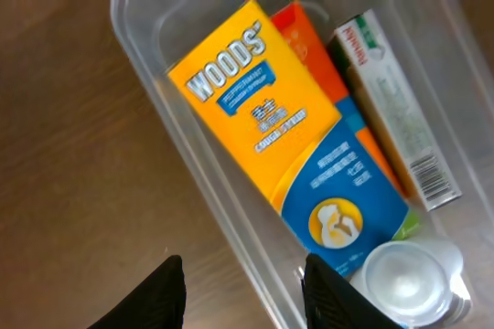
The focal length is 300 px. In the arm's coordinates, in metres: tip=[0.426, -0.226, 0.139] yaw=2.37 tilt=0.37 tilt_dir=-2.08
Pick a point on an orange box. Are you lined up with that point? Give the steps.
Orange box: at (306, 46)
Going straight down, the gripper lands at: (264, 188)
Gap right in the image: about 0.027 m
Gap up in the image: about 0.097 m
Image right, in the arm's axes = (cos(yaw), sin(yaw)) = (cos(2.37), sin(2.37)) = (-0.717, 0.697)
Image up, in the arm's axes = (-sin(yaw), cos(yaw)) = (-0.697, -0.717)
Move = gap right * image right + gap up * image up = 0.027 * (-0.717, 0.697) + 0.097 * (-0.697, -0.717) = (-0.087, -0.051) m
Target = tip + move = (0.426, -0.226) + (-0.087, -0.051) = (0.339, -0.277) m
Distance to move = sqrt((-0.087)^2 + (-0.051)^2) = 0.101 m
Lined up (within 0.02 m)? 0.101 >= 0.02, so no
